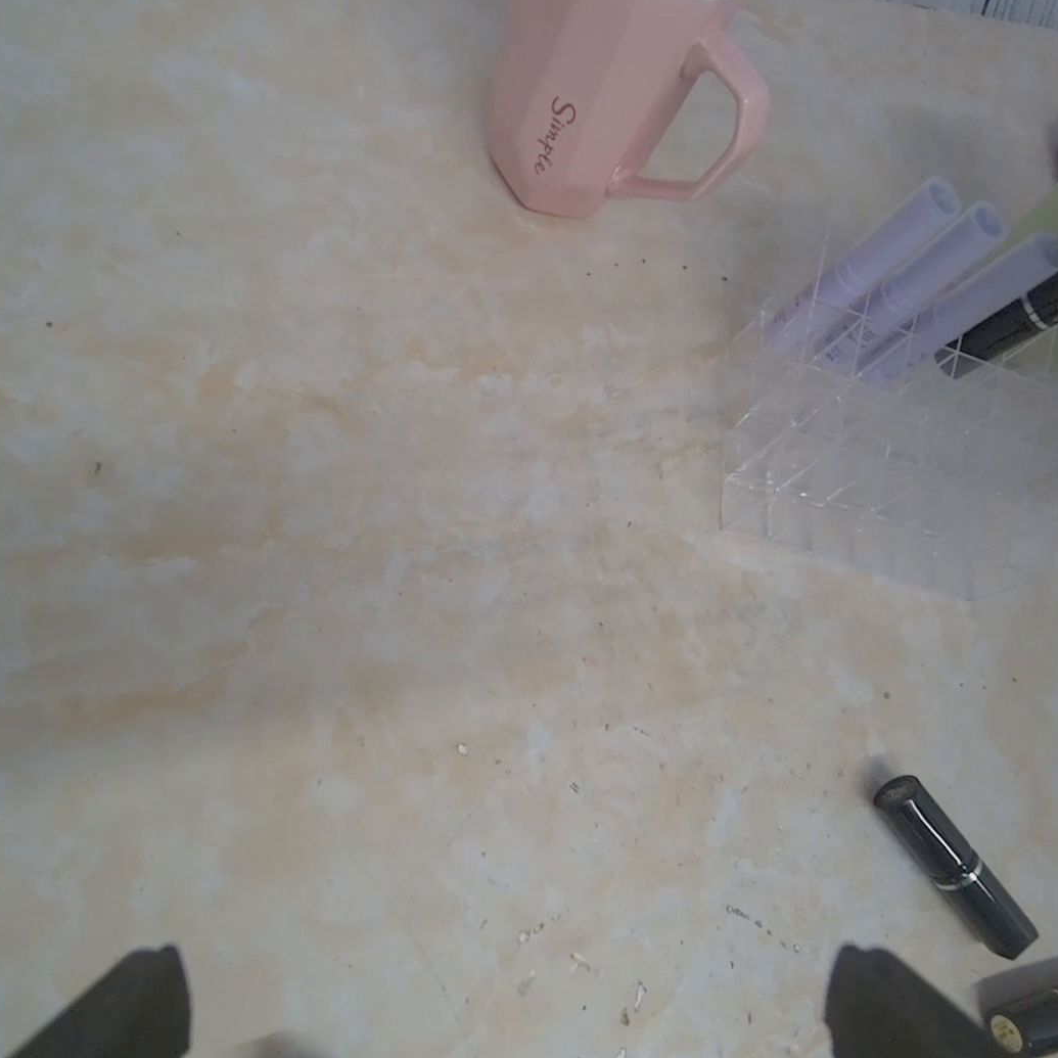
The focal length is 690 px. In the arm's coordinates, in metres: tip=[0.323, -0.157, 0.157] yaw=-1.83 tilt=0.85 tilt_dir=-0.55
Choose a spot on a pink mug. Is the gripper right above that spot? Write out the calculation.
Pink mug: pixel (623, 9)
Spot straight below the gripper: (355, 892)
Offset right in the image ≈ 0.062 m
Offset up in the image ≈ 0.264 m
Image right, in the arm's axes = (cos(yaw), sin(yaw)) = (cos(-1.83), sin(-1.83)) = (-0.256, -0.967)
Image up, in the arm's axes = (-sin(yaw), cos(yaw)) = (0.967, -0.256)
Move = offset right · image right + offset up · image up = 0.062 · (-0.256, -0.967) + 0.264 · (0.967, -0.256) = (0.239, -0.128) m
New position = tip + move = (0.323, -0.157) + (0.239, -0.128) = (0.562, -0.285) m
Distance to move = √(0.239² + (-0.128)²) = 0.271 m
Lined up (within 0.02 m)? 0.271 ≥ 0.02, so no
